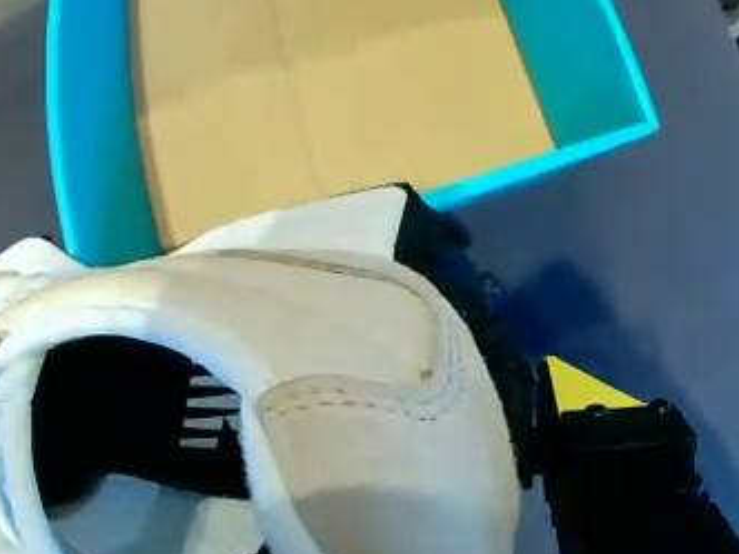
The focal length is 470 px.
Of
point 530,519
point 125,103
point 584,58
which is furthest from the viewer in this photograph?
point 530,519

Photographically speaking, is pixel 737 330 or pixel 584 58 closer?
pixel 584 58

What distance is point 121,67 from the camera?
1.108 ft

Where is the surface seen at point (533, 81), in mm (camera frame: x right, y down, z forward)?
(141, -173, 370)

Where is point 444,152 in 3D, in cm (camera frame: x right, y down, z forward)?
(6.0, -10.3, 37.4)

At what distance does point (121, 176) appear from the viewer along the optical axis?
12.42 inches

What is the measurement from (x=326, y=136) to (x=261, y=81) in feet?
0.247

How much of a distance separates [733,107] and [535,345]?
0.370 meters

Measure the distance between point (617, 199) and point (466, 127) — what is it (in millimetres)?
162

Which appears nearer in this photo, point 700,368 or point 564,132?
point 564,132

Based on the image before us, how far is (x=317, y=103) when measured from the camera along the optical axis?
1.205ft

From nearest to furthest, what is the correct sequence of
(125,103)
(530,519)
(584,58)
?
(584,58) → (125,103) → (530,519)

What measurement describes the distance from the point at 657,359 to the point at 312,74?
42.1 cm

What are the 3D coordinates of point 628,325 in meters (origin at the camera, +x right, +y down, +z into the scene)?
(0.241, 0.055, 0.396)

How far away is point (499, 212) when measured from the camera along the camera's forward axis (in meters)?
0.385

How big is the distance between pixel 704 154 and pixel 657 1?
19.1 cm

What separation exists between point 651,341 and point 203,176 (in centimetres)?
43.6

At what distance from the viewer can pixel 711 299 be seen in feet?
1.315

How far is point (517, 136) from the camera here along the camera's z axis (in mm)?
376

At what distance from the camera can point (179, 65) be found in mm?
359

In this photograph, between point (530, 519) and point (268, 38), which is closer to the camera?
point (268, 38)

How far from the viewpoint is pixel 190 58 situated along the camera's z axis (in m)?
0.359

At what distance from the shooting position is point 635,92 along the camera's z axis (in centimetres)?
24.9
